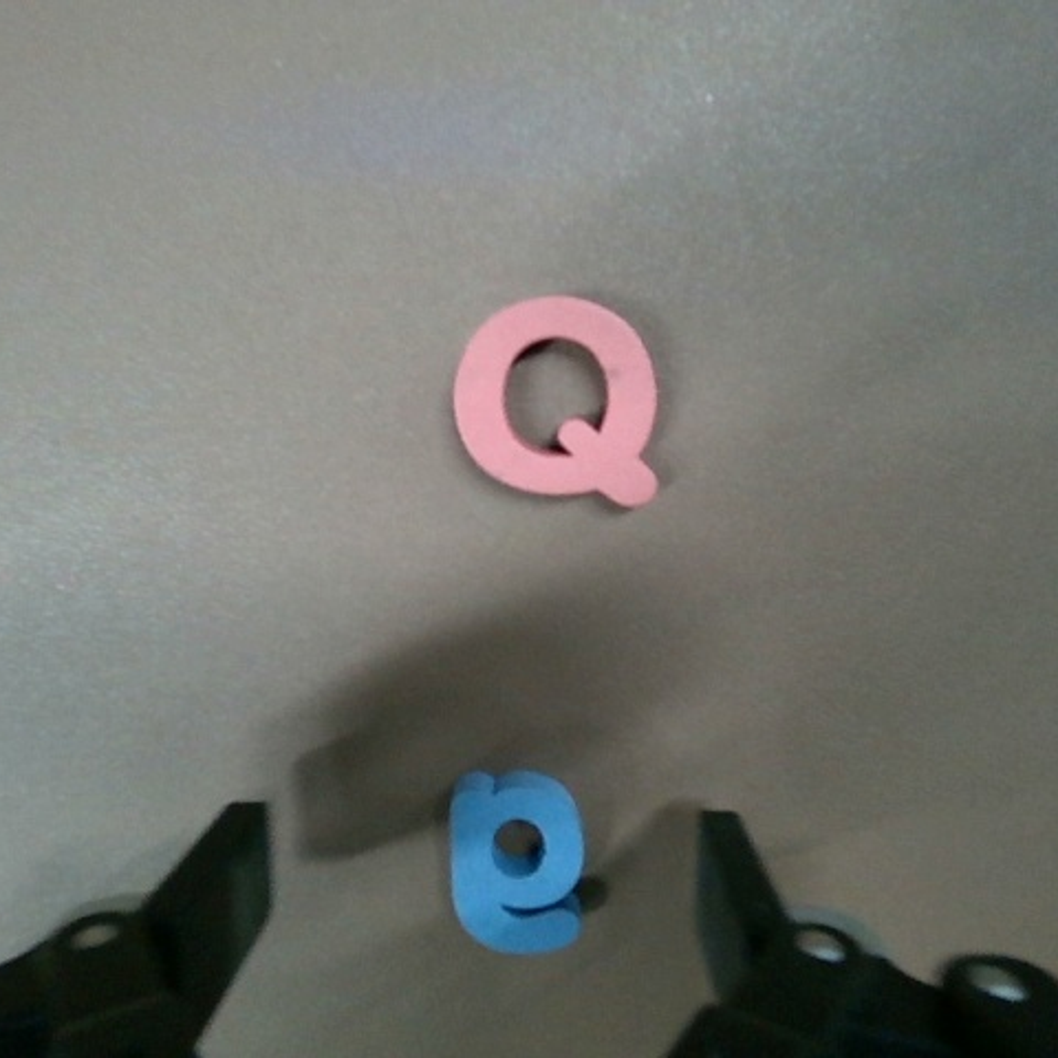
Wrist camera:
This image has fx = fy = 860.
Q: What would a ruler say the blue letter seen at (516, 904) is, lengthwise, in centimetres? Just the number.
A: 3.4
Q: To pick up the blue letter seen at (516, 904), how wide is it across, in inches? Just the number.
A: 0.9
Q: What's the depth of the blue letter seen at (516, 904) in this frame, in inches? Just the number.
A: 6.1
